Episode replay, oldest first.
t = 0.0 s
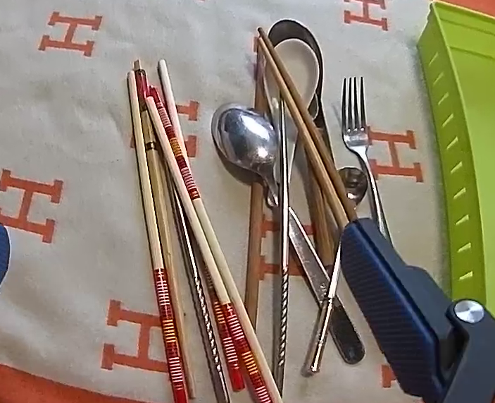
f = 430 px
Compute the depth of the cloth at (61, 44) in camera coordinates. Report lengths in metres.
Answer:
roughly 0.295m
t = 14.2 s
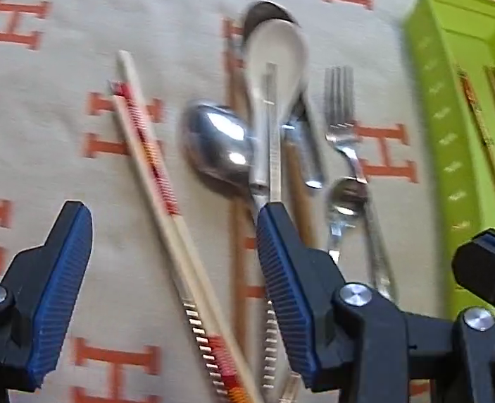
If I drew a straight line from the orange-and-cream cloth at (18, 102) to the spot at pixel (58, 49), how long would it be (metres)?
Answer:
roughly 0.045m
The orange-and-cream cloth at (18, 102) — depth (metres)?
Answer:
roughly 0.231m
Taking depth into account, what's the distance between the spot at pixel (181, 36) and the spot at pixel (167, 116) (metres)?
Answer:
roughly 0.062m
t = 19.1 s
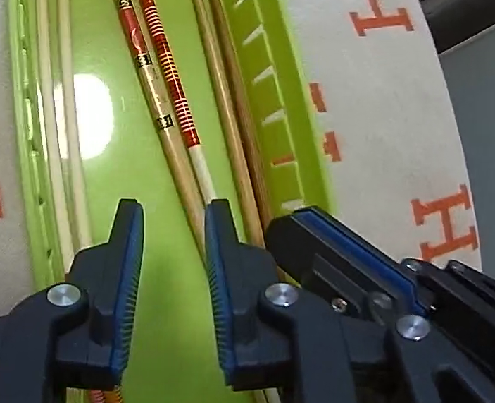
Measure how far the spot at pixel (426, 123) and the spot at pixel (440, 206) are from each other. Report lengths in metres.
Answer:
roughly 0.052m
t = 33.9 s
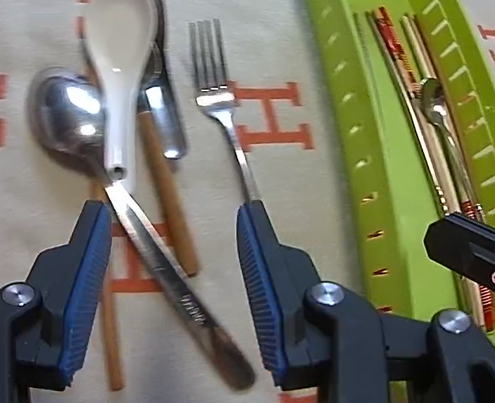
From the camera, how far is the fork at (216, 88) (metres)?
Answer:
roughly 0.236m
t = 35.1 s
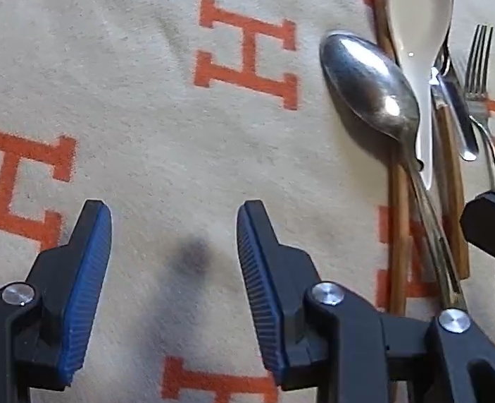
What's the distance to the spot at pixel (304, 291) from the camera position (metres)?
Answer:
roughly 0.088m
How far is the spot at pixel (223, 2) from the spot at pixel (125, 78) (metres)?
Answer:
roughly 0.058m
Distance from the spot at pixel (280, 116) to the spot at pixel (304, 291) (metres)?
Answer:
roughly 0.099m
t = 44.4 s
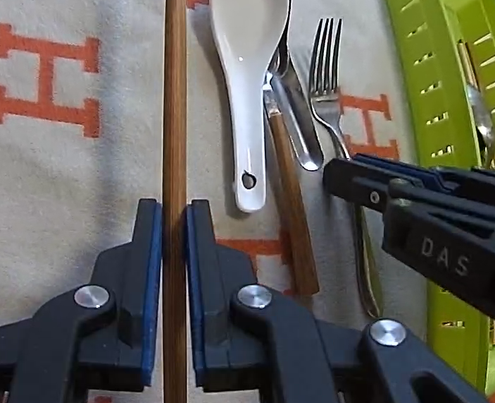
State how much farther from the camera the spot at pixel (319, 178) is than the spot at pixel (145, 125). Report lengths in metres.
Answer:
roughly 0.040m
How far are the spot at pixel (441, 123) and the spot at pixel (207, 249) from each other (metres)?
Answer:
roughly 0.190m
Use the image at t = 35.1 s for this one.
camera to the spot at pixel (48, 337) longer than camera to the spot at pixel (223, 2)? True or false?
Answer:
false
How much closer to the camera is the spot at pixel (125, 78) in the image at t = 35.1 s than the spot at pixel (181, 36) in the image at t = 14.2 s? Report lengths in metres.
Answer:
0.118m
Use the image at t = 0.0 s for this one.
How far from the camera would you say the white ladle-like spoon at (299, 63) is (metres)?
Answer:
roughly 0.300m
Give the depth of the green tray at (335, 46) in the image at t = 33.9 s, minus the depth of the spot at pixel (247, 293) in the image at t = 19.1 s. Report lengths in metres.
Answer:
0.157m
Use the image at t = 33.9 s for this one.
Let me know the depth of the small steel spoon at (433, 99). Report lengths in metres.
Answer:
roughly 0.265m
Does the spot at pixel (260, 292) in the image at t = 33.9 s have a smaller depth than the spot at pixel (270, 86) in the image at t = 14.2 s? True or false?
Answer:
true
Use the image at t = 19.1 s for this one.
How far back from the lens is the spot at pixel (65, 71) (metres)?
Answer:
roughly 0.168m
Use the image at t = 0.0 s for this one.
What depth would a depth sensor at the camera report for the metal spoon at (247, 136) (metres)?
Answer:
roughly 0.285m
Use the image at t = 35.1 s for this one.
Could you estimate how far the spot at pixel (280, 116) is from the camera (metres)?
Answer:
roughly 0.172m
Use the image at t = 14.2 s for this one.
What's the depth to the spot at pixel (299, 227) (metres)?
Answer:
roughly 0.249m
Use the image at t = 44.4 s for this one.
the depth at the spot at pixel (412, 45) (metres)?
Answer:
roughly 0.251m
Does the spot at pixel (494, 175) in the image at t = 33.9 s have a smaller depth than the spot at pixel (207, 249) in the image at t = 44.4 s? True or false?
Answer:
false
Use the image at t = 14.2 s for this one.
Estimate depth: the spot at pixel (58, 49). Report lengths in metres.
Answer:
roughly 0.246m
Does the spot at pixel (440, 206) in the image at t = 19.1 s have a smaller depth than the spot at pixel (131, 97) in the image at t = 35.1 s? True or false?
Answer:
false
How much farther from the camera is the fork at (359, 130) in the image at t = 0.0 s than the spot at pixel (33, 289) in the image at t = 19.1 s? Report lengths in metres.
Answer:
0.148m
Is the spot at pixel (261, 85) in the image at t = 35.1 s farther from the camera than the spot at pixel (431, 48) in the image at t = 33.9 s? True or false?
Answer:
false
